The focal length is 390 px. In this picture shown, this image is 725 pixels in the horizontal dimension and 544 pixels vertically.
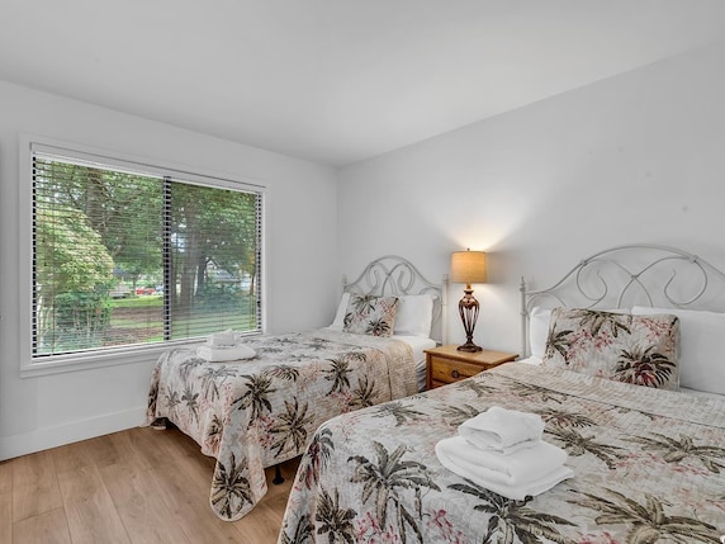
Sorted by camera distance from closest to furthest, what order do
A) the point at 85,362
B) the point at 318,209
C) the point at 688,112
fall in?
the point at 688,112
the point at 85,362
the point at 318,209

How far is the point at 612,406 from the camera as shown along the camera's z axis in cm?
167

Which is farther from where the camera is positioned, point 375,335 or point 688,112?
point 375,335

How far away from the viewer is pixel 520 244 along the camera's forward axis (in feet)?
9.78

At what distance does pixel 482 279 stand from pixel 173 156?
108 inches

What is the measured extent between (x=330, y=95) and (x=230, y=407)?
213 cm

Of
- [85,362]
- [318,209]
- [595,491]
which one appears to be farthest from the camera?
[318,209]

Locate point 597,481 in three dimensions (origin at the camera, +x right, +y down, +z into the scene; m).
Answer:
(0.63, 0.56, 1.06)

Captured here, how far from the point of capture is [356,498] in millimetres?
1236

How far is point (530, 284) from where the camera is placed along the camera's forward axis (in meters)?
2.92

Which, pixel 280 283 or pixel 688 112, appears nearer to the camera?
pixel 688 112

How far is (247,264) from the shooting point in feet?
12.6

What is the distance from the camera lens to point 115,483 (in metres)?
2.21

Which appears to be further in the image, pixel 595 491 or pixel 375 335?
pixel 375 335

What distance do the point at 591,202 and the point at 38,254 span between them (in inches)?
150

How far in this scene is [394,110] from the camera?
2998 millimetres

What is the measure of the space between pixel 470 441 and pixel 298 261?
10.6 feet

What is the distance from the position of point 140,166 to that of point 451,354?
2.86 meters

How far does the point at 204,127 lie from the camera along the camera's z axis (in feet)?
10.8

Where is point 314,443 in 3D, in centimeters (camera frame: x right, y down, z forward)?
(-18, 63, 144)

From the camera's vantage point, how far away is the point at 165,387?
279 cm

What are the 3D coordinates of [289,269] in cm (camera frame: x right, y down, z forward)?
(-77, -3, 408)

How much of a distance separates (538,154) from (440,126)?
847mm
